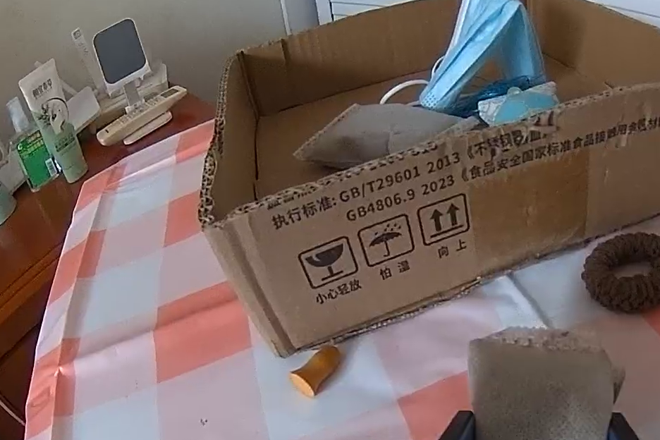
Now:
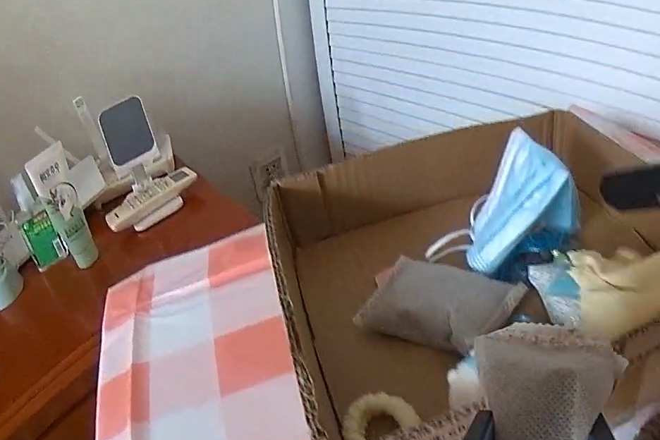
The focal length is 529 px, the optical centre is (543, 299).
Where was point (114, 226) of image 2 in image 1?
[104, 140]
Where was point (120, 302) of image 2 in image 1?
[93, 188]
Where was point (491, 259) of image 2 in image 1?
[441, 95]
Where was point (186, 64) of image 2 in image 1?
[184, 0]
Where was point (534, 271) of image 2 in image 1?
[484, 104]
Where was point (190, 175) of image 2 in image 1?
[180, 91]
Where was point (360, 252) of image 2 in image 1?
[321, 114]
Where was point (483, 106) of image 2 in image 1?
hidden
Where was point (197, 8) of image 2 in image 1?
out of view
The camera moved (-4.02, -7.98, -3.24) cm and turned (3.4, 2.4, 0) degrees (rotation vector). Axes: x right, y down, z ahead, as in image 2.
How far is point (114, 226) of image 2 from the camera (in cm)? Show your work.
In image 1: (104, 140)
Lens distortion: too large to triangulate
Depth ≈ 47.2 cm
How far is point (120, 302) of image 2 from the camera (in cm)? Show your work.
In image 1: (93, 188)
Lens distortion: too large to triangulate
Depth ≈ 34.3 cm
